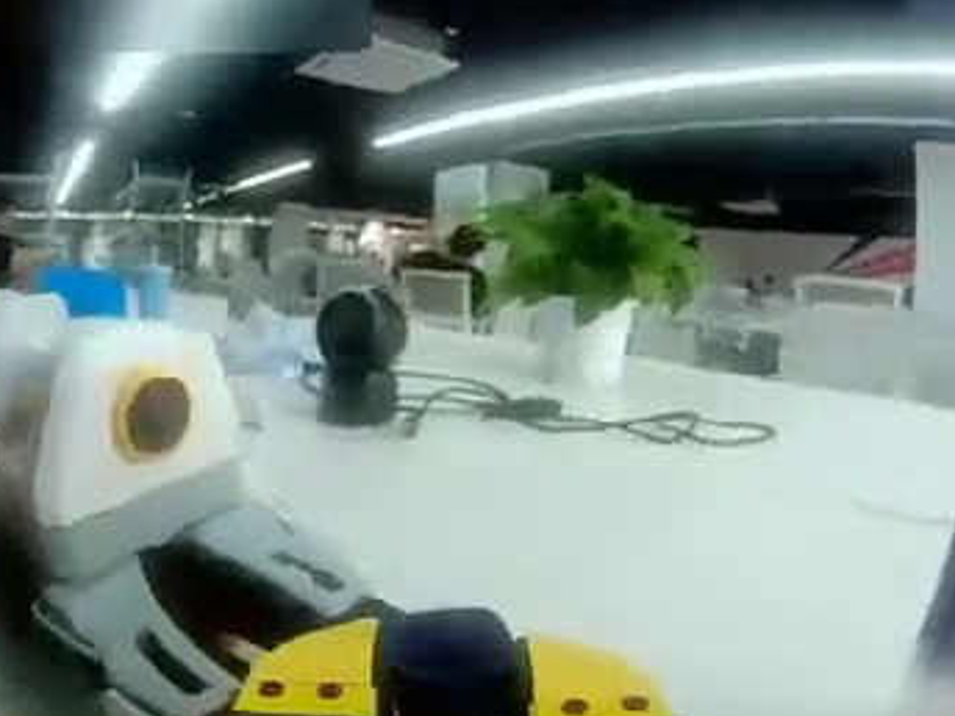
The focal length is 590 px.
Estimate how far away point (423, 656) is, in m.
0.096
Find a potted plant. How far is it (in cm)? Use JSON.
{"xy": [589, 251], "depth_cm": 85.1}
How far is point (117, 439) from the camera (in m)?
0.137
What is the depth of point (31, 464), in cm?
12.5
